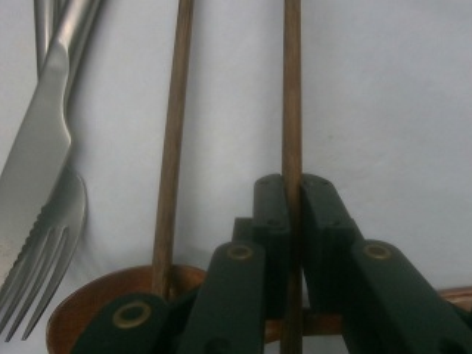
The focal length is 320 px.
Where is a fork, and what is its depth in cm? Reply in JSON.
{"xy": [46, 255], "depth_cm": 12.0}
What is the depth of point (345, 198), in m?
0.118
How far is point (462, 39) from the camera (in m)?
0.119
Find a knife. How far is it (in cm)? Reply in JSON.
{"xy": [42, 145], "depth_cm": 12.1}
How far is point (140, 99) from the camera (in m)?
0.129
